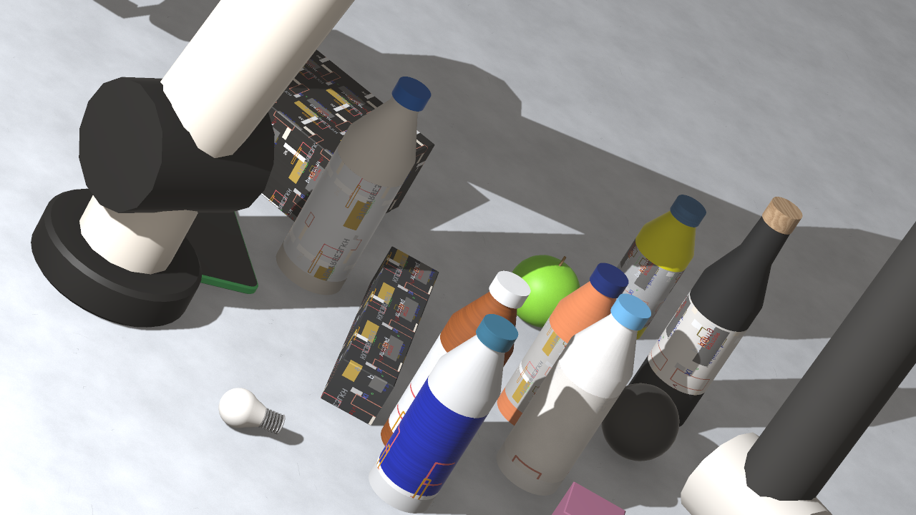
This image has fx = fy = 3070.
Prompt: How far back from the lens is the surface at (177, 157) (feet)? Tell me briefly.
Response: Roughly 7.7 feet from the viewpoint.

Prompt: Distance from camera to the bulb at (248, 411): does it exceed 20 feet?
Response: no

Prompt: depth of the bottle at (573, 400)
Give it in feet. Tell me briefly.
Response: 8.1 feet or so.

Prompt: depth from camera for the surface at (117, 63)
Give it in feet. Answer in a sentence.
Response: I'd estimate 9.0 feet.

